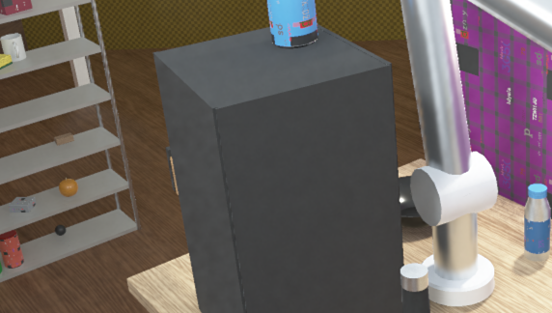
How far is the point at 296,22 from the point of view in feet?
3.99

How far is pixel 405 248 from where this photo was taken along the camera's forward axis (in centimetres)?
156.8

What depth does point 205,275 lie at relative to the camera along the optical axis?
1.36 meters

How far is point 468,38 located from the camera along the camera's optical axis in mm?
1702

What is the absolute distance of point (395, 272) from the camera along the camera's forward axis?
1.26 metres

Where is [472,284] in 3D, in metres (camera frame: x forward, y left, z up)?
(1.383, -0.310, -0.202)

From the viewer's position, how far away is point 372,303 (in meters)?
1.26

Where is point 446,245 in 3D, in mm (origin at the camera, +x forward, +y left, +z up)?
(1377, -267, -140)

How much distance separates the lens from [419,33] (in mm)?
1282

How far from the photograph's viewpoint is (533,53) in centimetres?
156.7

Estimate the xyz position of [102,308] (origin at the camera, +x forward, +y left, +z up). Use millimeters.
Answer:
(2804, 544, -478)

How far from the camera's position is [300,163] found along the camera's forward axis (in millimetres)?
1131
